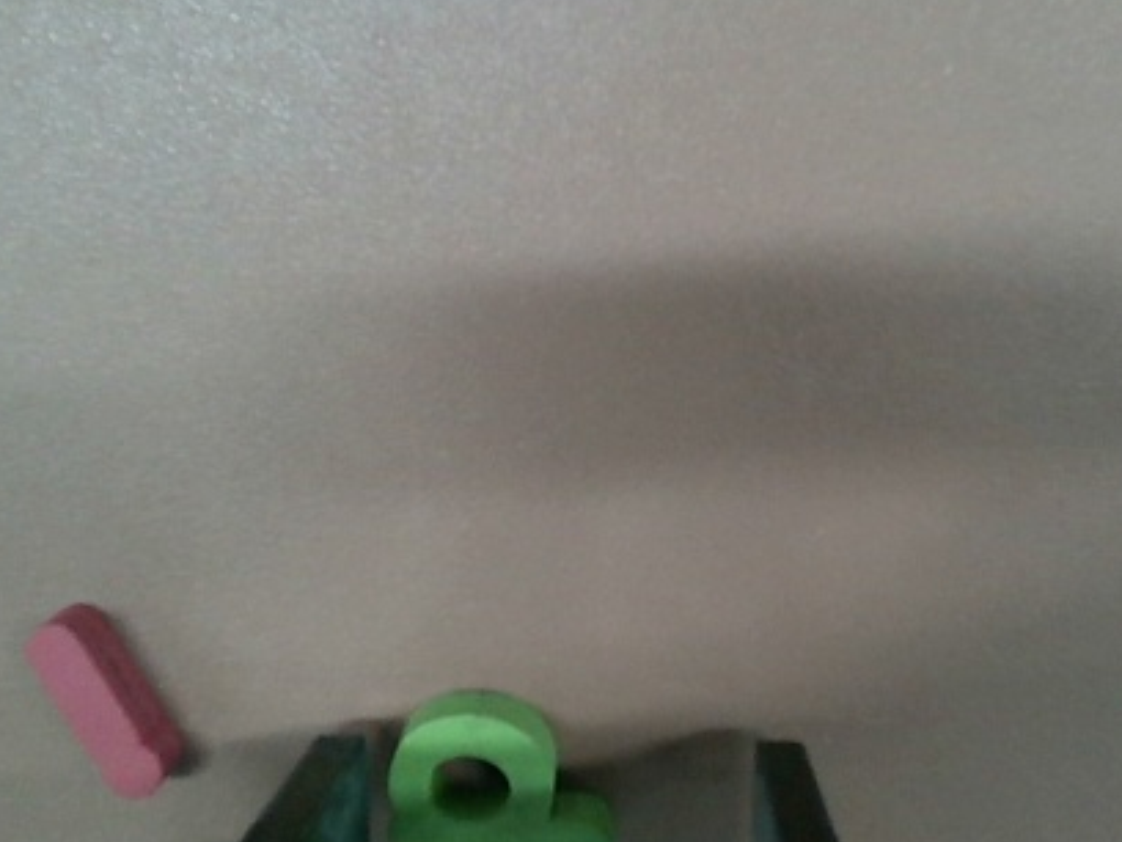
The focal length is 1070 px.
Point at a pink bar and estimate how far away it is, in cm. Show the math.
Position in the image: (75, 650)
Endpoints: (52, 617), (161, 782)
Apparent size = sqrt((161 - 52)**2 + (782 - 617)**2) = 198 px
True size ~ 2.8 cm
Depth = focal length * true size / apparent size = 1070 * 2.8 / 198 = 15.1 cm
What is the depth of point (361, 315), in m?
0.15
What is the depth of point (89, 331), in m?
0.15
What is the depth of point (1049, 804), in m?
0.16
